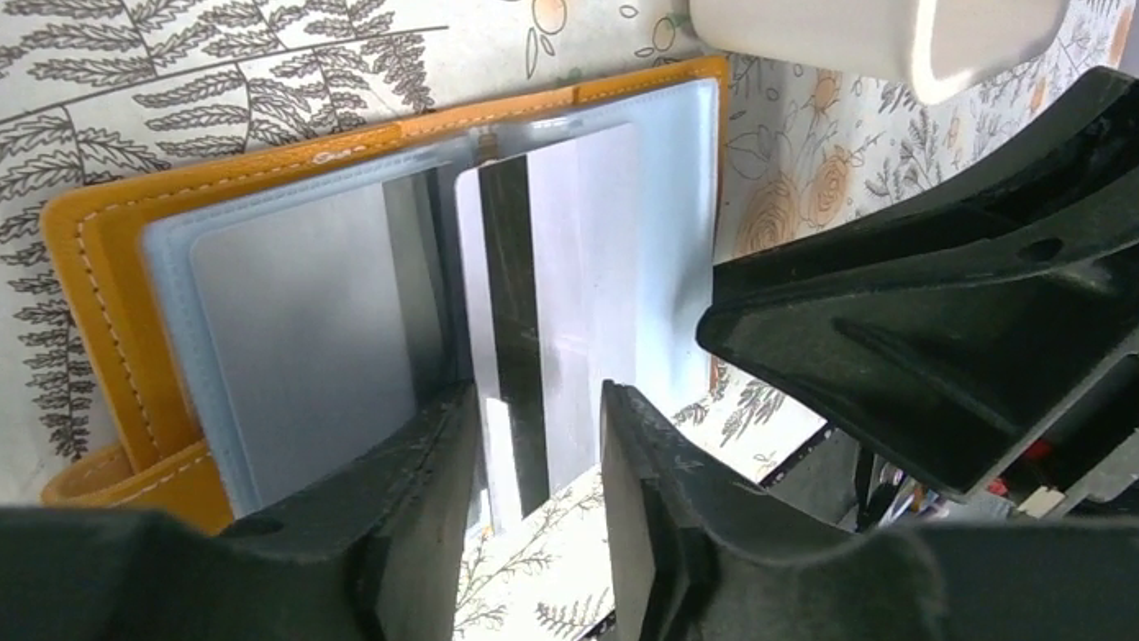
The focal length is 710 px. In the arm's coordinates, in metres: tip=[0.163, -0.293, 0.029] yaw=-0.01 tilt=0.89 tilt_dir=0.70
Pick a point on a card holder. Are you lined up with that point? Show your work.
Card holder: pixel (154, 469)
Where the gripper would land, going straight down: (512, 387)
Offset right in the image ≈ -0.070 m
Offset up in the image ≈ 0.006 m, ignoring height (the point only appears below the landing spot because of the viewpoint)
Image right, in the arm's axes = (cos(yaw), sin(yaw)) = (cos(-0.01), sin(-0.01)) = (1.000, -0.010)
Image up, in the arm's axes = (-sin(yaw), cos(yaw)) = (0.010, 1.000)
Move = offset right × image right + offset up × image up = -0.070 × (1.000, -0.010) + 0.006 × (0.010, 1.000) = (-0.070, 0.007) m
Target = tip + move = (0.163, -0.293) + (-0.070, 0.007) = (0.093, -0.286) m
Distance to move = √((-0.070)² + 0.007²) = 0.070 m
Lined up (within 0.02 m)? 0.070 ≥ 0.02, so no
